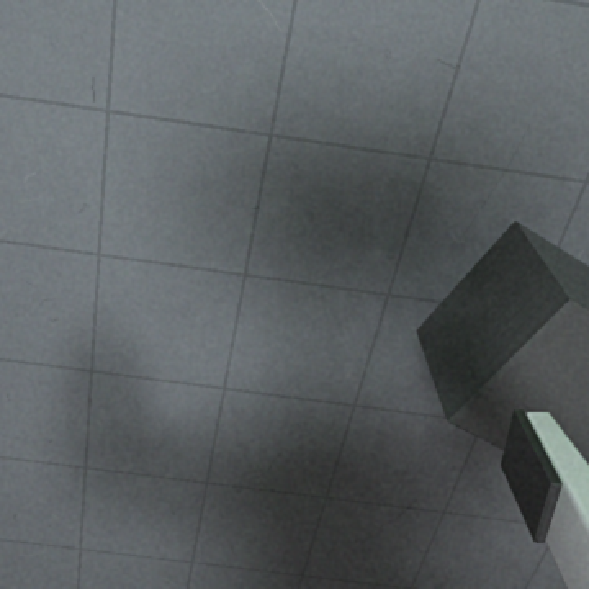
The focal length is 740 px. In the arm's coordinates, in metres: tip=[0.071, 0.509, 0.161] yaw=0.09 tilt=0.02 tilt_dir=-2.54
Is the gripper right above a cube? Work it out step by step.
Cube: at (550, 349)
Spot straight below the gripper: (240, 172)
Error right in the image ≈ 0.090 m
Error up in the image ≈ -0.032 m
Image right, in the arm's axes = (cos(yaw), sin(yaw)) = (cos(0.09), sin(0.09)) = (0.996, 0.090)
Image up, in the arm's axes = (-sin(yaw), cos(yaw)) = (-0.090, 0.996)
Move = error right × image right + error up × image up = 0.090 × (0.996, 0.090) + (-0.032) × (-0.090, 0.996) = (0.093, -0.024) m
Target = tip + move = (0.071, 0.509) + (0.093, -0.024) = (0.164, 0.485) m
Length of the move = √(0.093² + (-0.024)²) = 0.096 m
Lined up (within 0.02 m)? 0.096 ≥ 0.02, so no
